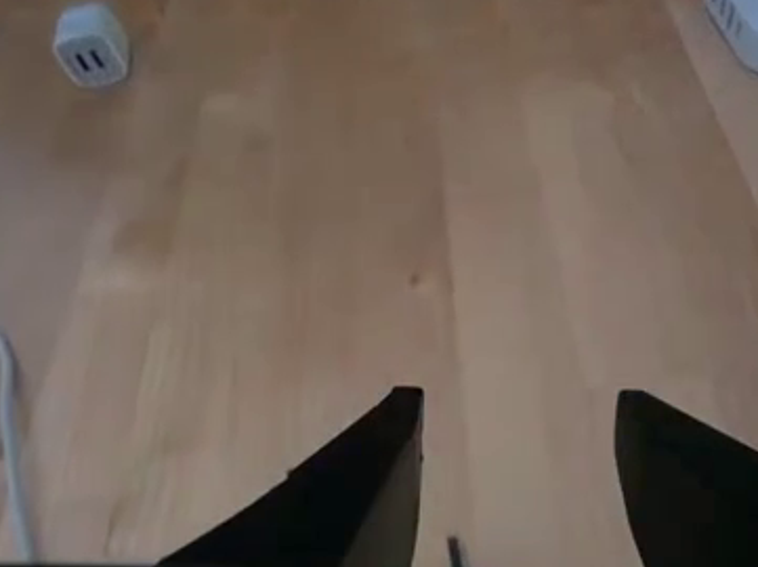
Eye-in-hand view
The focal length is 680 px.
What would you say the width of the small white charger block @ (93,53) is? Tell me briefly.
=> Probably around 40 millimetres.
